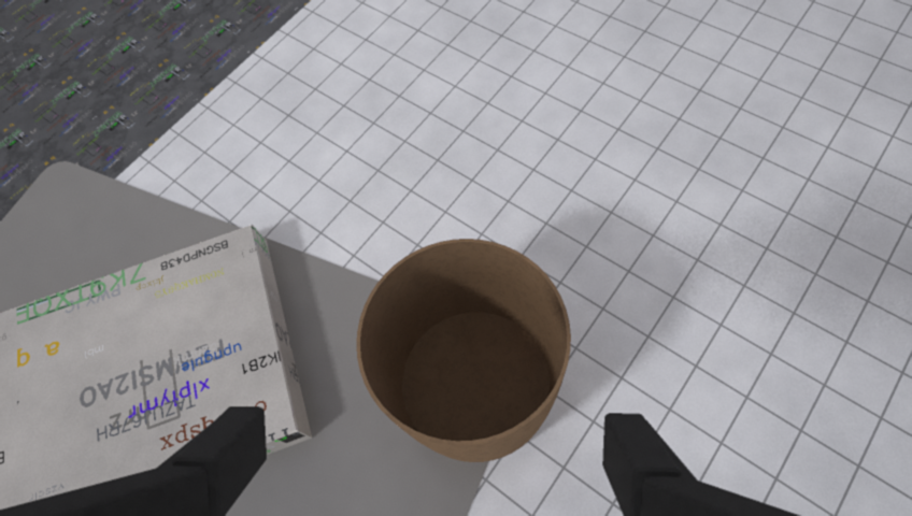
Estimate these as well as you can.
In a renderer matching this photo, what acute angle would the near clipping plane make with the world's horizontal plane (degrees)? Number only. 26
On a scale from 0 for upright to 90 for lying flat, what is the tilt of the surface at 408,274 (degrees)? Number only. 1
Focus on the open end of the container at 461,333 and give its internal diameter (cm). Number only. 7.9
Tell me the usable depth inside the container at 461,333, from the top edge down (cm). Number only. 7.5
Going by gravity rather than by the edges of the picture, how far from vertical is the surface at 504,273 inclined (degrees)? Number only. 1
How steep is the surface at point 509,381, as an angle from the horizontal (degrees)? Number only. 0
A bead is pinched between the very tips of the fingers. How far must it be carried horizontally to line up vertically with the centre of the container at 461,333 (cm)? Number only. 5.0
